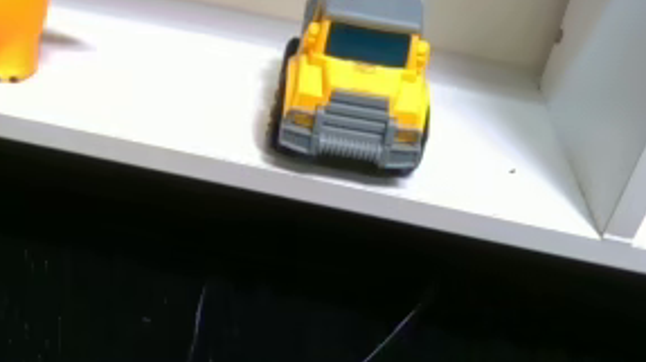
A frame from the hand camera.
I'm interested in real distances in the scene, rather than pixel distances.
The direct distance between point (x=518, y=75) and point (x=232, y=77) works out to 0.179 meters.
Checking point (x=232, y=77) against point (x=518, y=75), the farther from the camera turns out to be point (x=518, y=75).
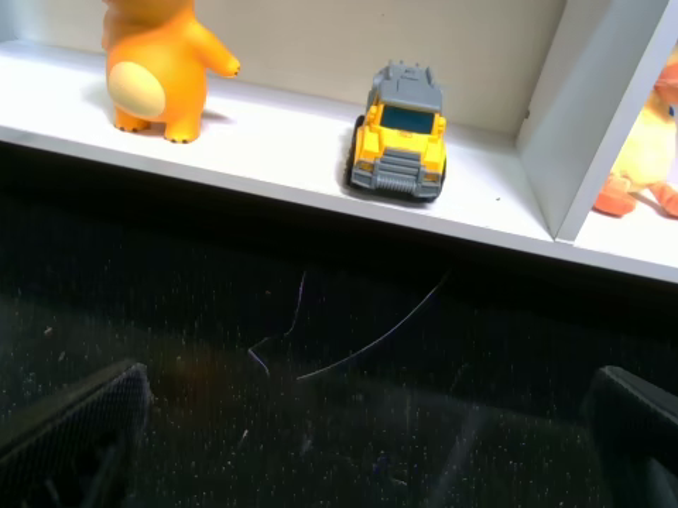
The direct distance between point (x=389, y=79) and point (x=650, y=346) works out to 0.287 meters.
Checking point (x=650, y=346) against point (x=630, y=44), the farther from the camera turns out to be point (x=650, y=346).
